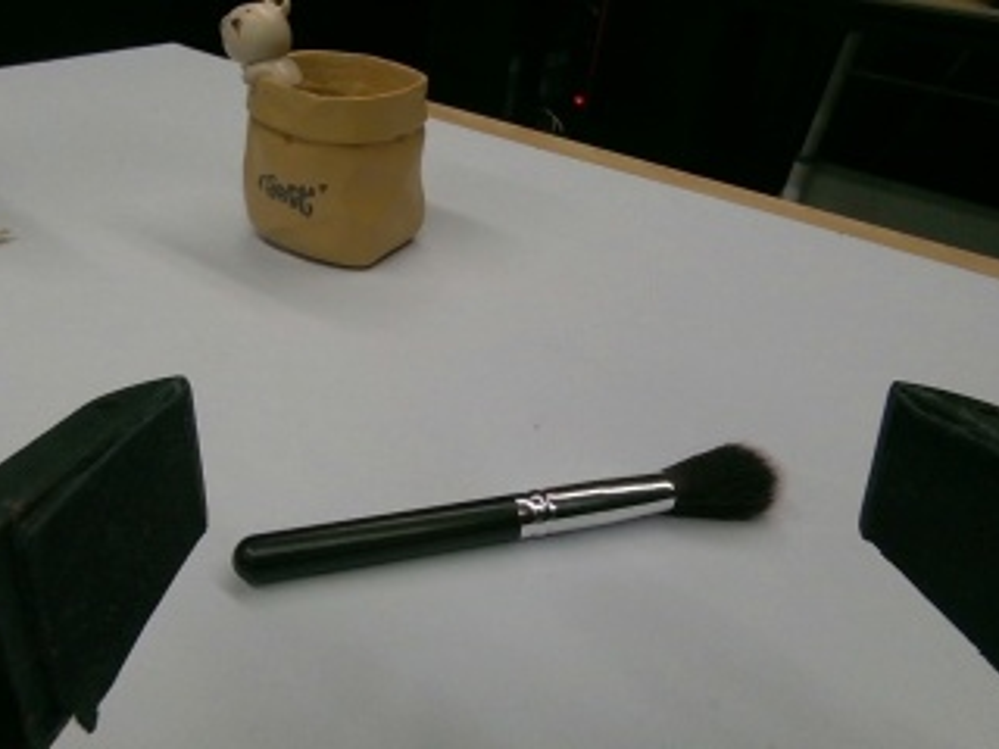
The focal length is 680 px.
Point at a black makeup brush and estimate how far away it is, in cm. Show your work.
Location: (504, 513)
Opposite edges: (234, 550), (776, 476)
Span in pixels = √((776 - 234)² + (550 - 476)²) = 547 px
Physical span ≈ 14.8 cm
Depth = focal length · physical span / span in pixels = 680 · 14.8 / 547 = 18.4 cm
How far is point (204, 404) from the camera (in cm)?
22.9
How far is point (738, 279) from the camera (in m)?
0.333
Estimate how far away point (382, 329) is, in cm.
27.3
